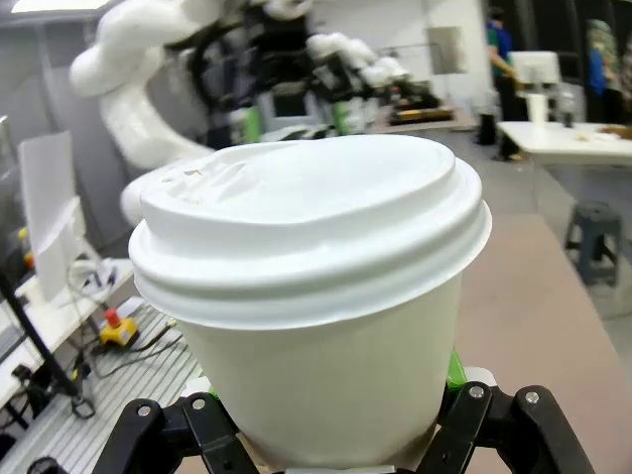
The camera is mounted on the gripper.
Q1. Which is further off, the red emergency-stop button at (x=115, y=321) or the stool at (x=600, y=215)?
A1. The stool

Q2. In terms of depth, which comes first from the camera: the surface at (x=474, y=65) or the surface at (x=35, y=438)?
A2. The surface at (x=35, y=438)

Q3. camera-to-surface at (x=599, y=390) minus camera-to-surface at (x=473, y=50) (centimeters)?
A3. Approximately -432 cm

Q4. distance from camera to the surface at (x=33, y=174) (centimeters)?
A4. Approximately 64 cm

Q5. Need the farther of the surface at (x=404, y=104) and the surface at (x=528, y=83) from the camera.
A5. The surface at (x=528, y=83)

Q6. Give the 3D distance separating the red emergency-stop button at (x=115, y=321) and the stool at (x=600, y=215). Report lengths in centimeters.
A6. Approximately 227 cm

